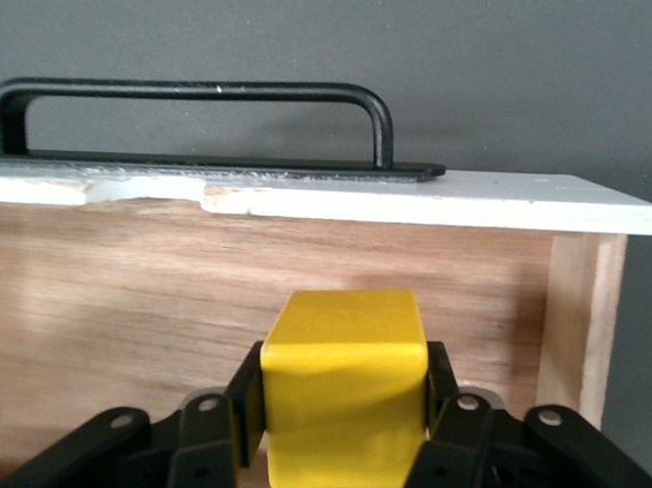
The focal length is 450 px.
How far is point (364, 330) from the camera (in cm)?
13.6
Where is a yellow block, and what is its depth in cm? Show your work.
Location: (344, 377)
Edge pixels: (263, 388), (425, 388)
Apparent size = 425 - 263 = 162 px
True size ≈ 4.6 cm
Depth = focal length × true size / apparent size = 450 × 4.6 / 162 = 12.8 cm
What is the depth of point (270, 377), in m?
0.126
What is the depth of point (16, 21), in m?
0.318
